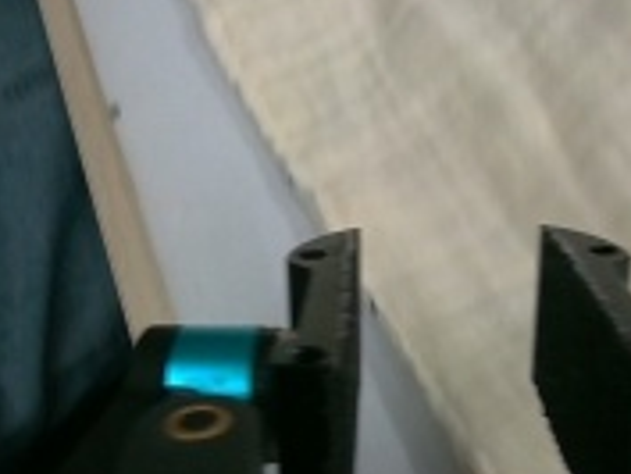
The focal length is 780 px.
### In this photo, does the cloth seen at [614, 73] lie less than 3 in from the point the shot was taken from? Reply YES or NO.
NO.

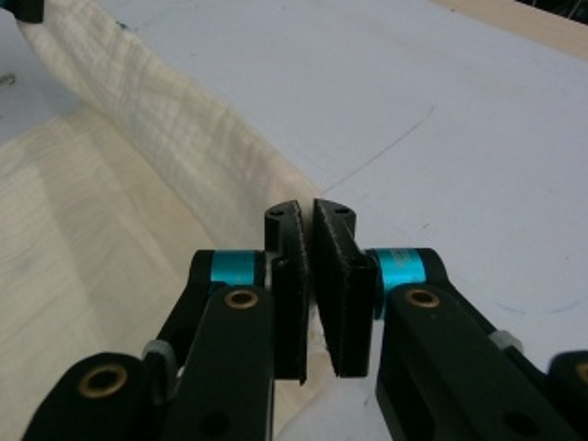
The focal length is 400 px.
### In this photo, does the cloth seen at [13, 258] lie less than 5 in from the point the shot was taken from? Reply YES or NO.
NO.

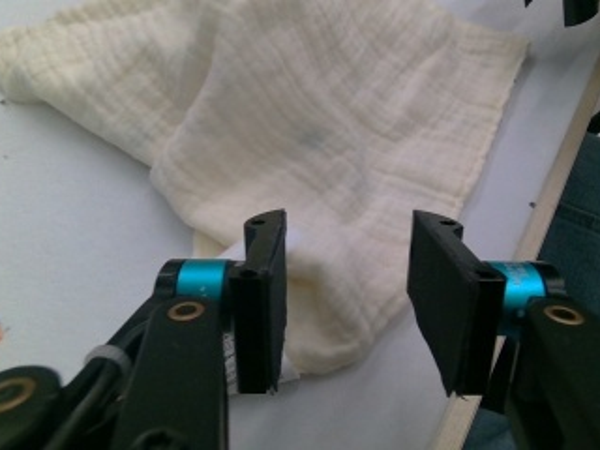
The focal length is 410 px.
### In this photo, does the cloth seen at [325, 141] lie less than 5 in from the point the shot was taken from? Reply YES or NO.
NO.

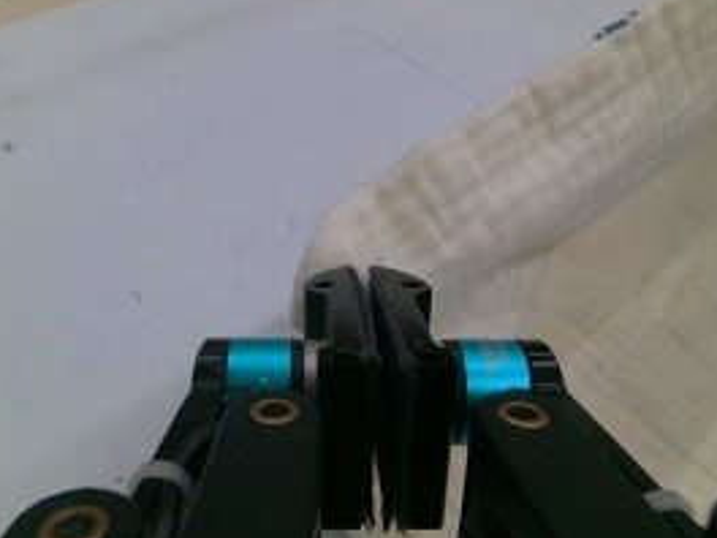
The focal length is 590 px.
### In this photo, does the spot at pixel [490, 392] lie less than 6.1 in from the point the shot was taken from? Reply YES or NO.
YES.

